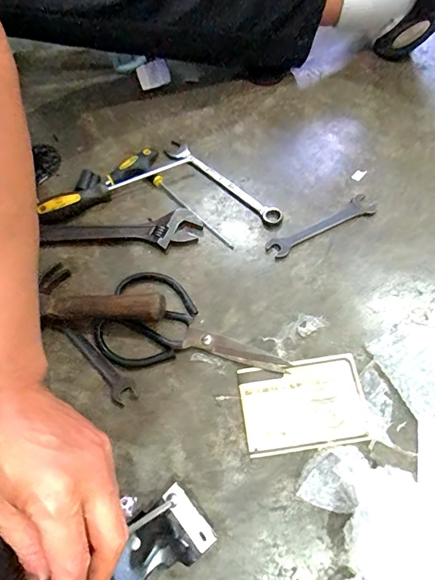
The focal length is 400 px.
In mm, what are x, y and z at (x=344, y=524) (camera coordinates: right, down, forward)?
(119, 220, 364)

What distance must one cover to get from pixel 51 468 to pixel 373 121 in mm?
645

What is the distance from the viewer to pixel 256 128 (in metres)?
0.614

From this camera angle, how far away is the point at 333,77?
0.674 metres

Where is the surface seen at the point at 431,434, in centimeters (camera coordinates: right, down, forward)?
(21.6, 14.6, 39.3)

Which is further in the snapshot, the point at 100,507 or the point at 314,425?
the point at 314,425

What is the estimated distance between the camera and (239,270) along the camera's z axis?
0.502 m

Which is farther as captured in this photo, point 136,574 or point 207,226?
point 207,226

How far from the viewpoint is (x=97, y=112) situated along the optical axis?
0.653 metres

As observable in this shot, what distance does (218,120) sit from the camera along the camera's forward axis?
0.624 m

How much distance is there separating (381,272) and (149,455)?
0.351 metres

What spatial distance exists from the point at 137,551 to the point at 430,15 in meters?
0.811

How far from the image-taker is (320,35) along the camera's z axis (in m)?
0.640

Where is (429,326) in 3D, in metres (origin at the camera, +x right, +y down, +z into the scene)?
(0.242, 0.042, 0.448)

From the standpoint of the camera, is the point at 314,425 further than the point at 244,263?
No

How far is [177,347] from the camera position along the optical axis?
458 mm

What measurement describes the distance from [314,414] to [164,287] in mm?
230

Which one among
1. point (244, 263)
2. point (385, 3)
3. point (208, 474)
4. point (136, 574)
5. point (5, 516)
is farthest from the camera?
point (385, 3)

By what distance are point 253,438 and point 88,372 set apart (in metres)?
0.200

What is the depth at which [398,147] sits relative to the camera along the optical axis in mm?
606

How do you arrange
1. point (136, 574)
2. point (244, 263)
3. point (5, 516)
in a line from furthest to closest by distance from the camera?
1. point (244, 263)
2. point (136, 574)
3. point (5, 516)

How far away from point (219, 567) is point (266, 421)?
0.460 ft

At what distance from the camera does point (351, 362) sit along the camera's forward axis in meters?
0.437
